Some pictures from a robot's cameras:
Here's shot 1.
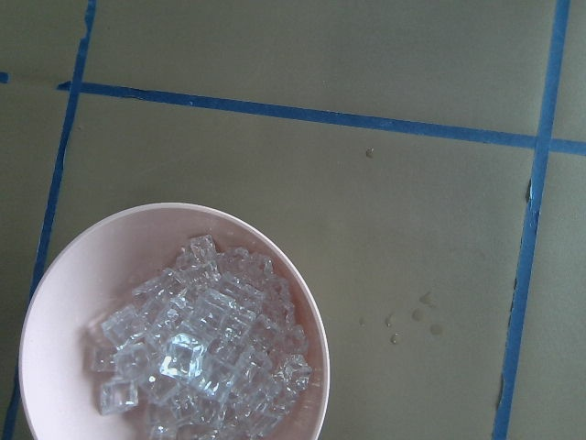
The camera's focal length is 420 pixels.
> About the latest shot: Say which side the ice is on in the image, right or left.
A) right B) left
B
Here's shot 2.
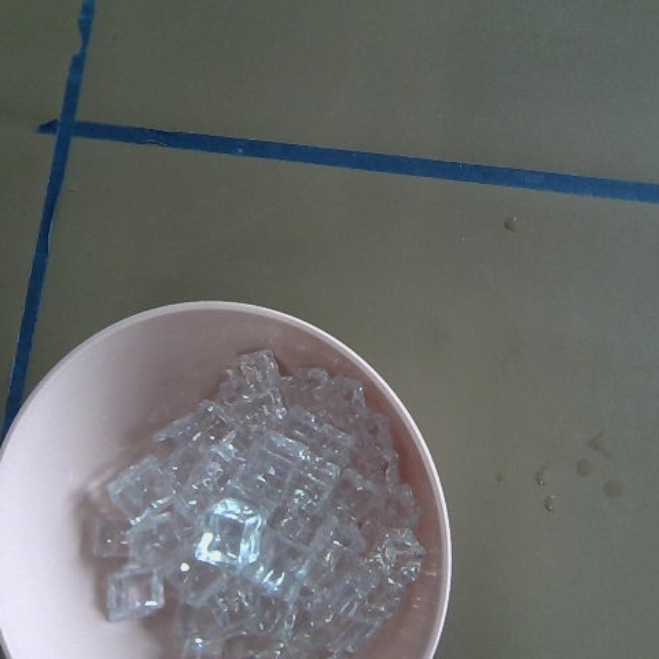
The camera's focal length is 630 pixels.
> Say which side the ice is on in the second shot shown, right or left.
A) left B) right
A
